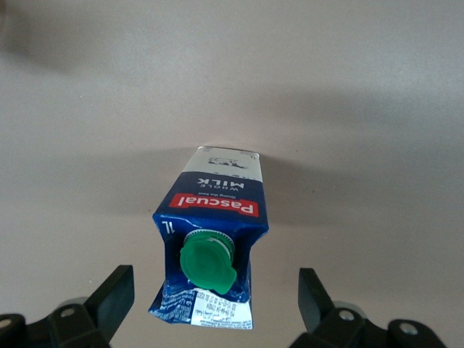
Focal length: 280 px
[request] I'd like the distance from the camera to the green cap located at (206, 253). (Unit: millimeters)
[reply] 150 millimeters, roughly.
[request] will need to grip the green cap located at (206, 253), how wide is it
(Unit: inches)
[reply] The green cap located at (206, 253): about 1.1 inches.
